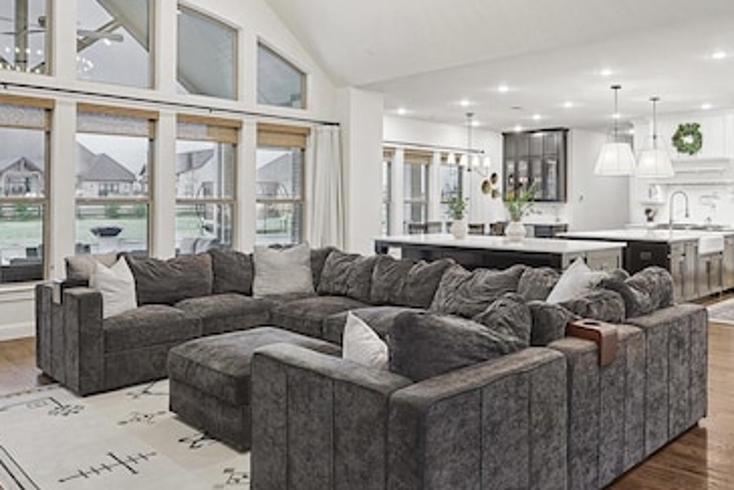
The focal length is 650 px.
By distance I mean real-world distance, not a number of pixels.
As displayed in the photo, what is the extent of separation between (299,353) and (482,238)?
16.1ft

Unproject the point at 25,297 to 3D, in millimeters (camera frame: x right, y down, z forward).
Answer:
(-3199, 466, 6545)

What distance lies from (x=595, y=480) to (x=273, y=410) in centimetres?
145

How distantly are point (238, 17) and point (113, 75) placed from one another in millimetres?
1623

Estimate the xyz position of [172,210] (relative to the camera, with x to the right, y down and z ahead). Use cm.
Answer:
(-211, -40, 735)

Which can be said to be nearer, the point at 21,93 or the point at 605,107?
the point at 21,93

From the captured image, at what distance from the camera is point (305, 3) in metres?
7.36

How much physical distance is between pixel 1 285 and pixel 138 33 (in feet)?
9.47

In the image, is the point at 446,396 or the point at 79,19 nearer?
the point at 446,396

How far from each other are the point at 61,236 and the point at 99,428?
10.5 feet

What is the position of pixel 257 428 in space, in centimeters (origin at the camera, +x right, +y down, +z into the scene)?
(-44, 74, 280)

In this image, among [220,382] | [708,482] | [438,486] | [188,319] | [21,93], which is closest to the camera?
[438,486]

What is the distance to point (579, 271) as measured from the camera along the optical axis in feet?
12.0

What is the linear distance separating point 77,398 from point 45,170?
2.96 m

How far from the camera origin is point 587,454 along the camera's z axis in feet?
9.30

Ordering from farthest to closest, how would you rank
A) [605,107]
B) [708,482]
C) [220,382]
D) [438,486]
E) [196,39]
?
1. [605,107]
2. [196,39]
3. [220,382]
4. [708,482]
5. [438,486]

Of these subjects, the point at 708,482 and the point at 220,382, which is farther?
the point at 220,382

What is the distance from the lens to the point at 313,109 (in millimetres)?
8377

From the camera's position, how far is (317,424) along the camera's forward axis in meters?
2.49

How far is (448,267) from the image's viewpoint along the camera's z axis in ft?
16.7

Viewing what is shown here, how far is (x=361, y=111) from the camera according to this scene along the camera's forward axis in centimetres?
856

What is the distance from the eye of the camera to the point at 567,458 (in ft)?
8.88

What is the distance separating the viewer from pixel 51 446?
3.75 metres
